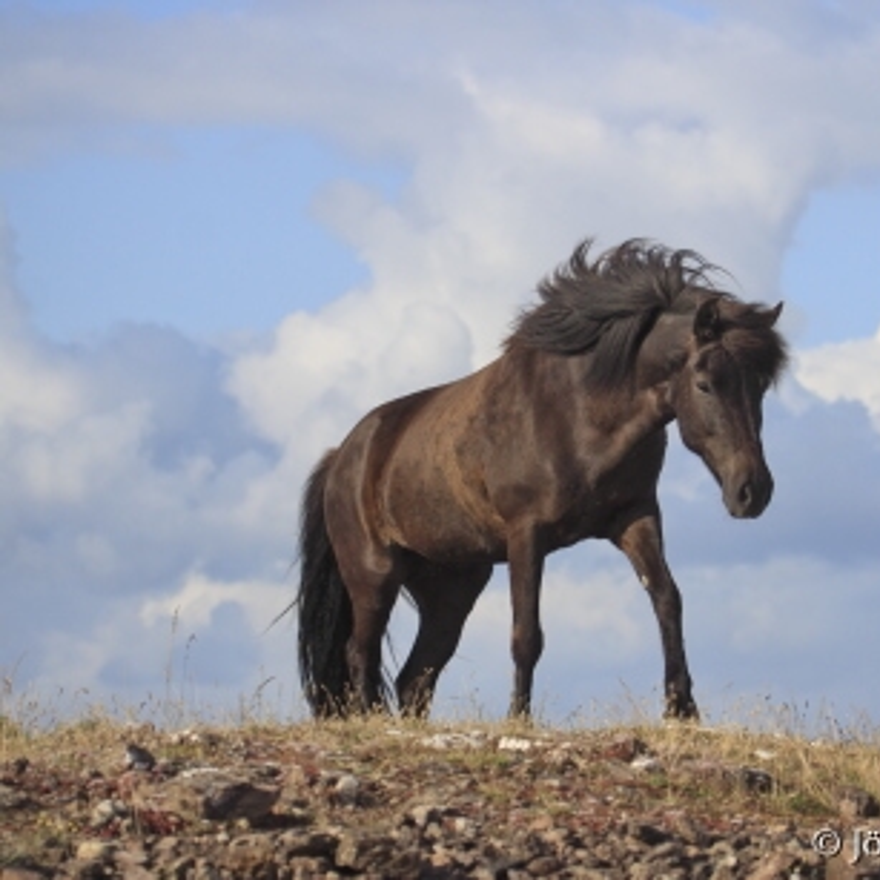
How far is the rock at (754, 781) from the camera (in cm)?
2010.9
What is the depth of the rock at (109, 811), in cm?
1723.4
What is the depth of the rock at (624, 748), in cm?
2075.0
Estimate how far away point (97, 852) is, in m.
16.219
